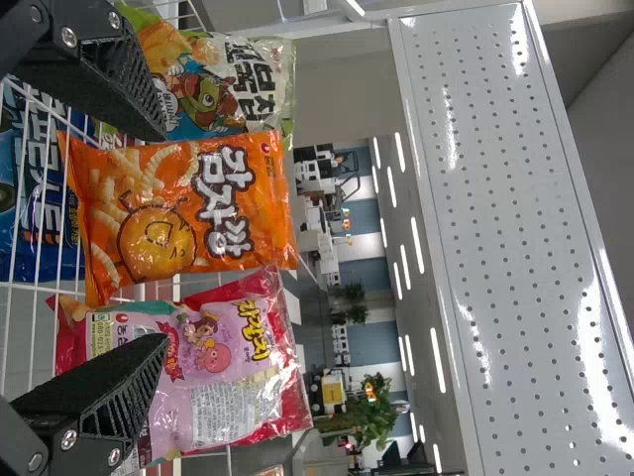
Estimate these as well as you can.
Of the point at column 252, row 406 and the point at column 435, row 65, the more remote from the camera is the point at column 435, row 65.
Measured point to point, the point at column 252, row 406 and the perforated white panel near column 495, row 198 are 34.3 cm apart.
Measured from the camera, the perforated white panel near column 495, row 198 is 44.6 cm away.
